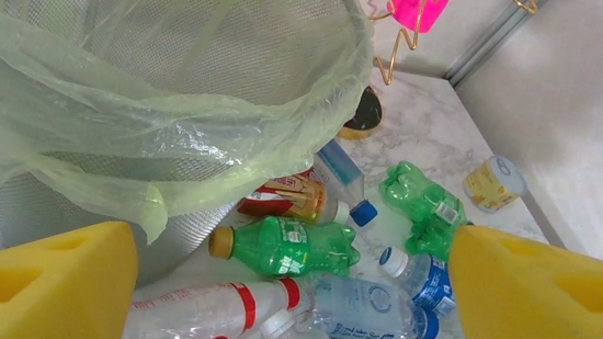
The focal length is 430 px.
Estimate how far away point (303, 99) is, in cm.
22.3
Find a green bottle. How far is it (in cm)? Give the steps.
Position in the image: (276, 245)
Edge pixels: (285, 217), (285, 275)
Apparent span = 275 - 217 = 58 px
True span ≈ 5.7 cm
Distance = focal length × true span / apparent span = 430 × 5.7 / 58 = 42.3 cm
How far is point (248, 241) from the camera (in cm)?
43.2
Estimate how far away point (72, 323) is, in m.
0.07
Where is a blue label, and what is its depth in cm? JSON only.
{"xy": [435, 297], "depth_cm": 47.6}
